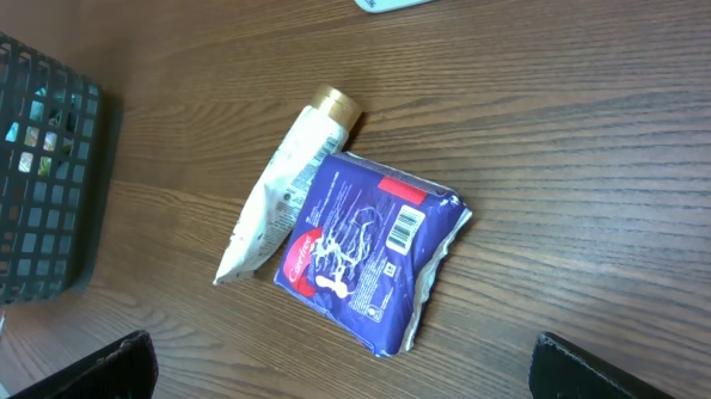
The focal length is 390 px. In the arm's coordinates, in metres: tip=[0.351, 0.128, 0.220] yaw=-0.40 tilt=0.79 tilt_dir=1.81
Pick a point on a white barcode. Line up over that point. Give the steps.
White barcode: at (409, 220)
Spot straight below the gripper: (501, 305)
Error right in the image ~ -0.050 m
Error up in the image ~ 0.060 m
Image right, in the arm's axes = (cos(yaw), sin(yaw)) = (cos(-0.40), sin(-0.40)) = (0.921, -0.389)
Image up, in the arm's axes = (-sin(yaw), cos(yaw)) = (0.389, 0.921)
Move = error right * image right + error up * image up = -0.050 * (0.921, -0.389) + 0.060 * (0.389, 0.921) = (-0.023, 0.075) m
Target = tip + move = (0.351, 0.128) + (-0.023, 0.075) = (0.328, 0.203) m
Length of the move = sqrt((-0.023)**2 + 0.075**2) = 0.078 m
Lined up before moving (within 0.02 m)? 0.078 >= 0.02, so no
